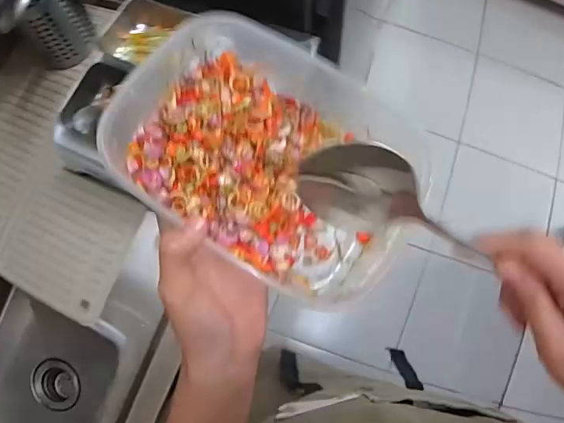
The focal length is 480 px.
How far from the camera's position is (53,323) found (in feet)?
3.02

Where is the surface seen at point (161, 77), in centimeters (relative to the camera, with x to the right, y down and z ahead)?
(-8.5, -9.4, 32.4)

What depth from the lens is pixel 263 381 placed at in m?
0.66

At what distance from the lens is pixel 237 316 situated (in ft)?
1.03

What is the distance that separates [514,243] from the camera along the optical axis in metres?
0.22

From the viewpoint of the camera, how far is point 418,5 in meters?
1.70

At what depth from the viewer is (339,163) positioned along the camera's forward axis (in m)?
0.19

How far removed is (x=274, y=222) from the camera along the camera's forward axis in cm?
33.4

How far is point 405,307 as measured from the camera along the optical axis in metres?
1.41

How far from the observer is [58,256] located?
68.4cm

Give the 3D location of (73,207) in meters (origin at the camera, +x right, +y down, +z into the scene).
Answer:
(-0.326, -0.001, 0.705)
